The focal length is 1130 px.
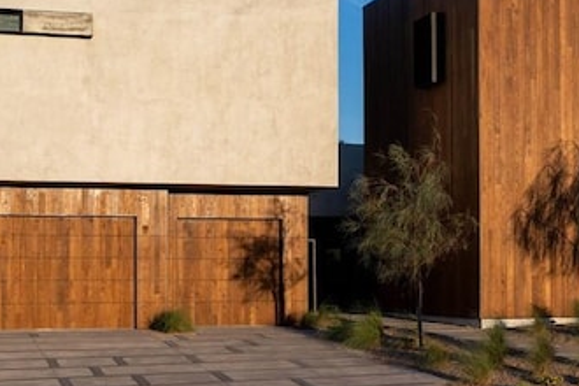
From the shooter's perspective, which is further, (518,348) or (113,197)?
(113,197)

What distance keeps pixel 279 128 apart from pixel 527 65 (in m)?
5.75

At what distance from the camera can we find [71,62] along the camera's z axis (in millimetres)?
25013

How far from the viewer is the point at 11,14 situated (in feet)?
81.6

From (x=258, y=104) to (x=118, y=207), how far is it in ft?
13.0

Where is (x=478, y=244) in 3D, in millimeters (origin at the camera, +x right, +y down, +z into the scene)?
(4082, 1120, 24395)

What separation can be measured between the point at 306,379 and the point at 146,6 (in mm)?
10810

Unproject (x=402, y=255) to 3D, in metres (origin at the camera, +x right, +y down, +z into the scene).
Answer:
(2.08, 1.14, 20.72)

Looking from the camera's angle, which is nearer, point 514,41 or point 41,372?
point 41,372

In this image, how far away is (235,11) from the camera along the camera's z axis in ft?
85.3

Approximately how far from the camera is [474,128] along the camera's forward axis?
81.1 ft

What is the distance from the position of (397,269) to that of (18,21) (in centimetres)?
1021

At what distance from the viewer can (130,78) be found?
25.3 meters

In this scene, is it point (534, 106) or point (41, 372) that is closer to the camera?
point (41, 372)

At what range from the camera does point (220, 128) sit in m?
25.7

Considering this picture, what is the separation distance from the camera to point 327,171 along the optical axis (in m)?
26.3

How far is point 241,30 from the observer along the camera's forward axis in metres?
26.0

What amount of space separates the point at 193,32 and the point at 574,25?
28.1ft

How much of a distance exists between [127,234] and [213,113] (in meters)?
3.36

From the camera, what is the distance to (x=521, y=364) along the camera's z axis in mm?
19200

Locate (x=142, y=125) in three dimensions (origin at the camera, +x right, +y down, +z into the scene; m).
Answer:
(-3.27, -1.51, 25.35)
